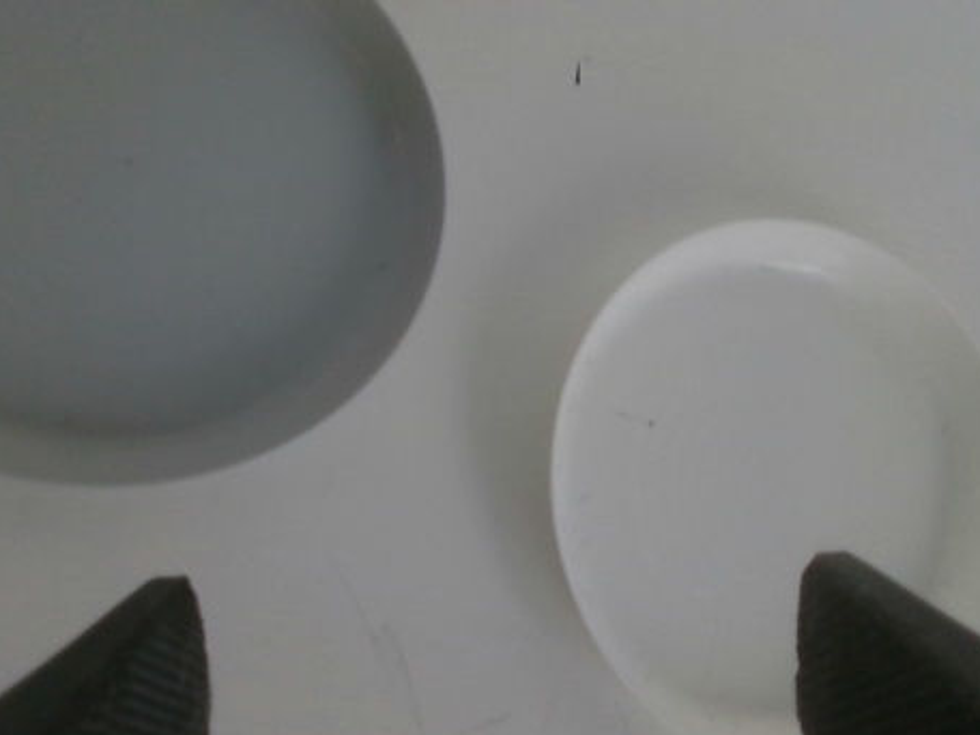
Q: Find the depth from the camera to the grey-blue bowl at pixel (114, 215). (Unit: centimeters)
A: Approximately 28.5 cm.
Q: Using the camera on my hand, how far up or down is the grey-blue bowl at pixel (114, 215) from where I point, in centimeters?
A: Up: 1.2 cm.
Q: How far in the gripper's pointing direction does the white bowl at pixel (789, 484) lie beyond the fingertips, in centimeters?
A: Approximately 20.9 cm.
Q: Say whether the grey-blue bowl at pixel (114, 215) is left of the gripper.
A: Yep.
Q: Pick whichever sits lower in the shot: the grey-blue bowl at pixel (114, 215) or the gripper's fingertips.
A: The gripper's fingertips.
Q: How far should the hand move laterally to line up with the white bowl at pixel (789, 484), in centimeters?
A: Right: 10.7 cm.
